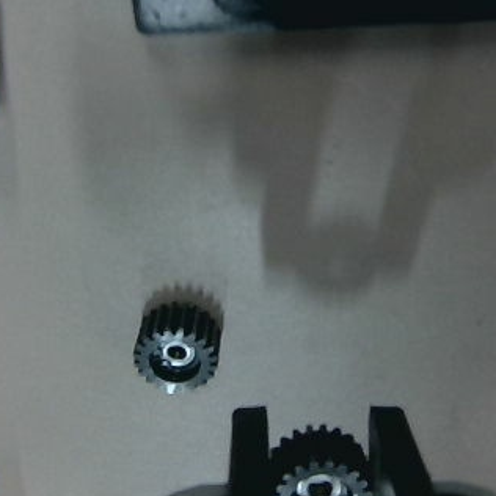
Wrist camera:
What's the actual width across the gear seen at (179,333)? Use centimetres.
2.0
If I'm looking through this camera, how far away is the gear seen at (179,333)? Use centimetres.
18.3
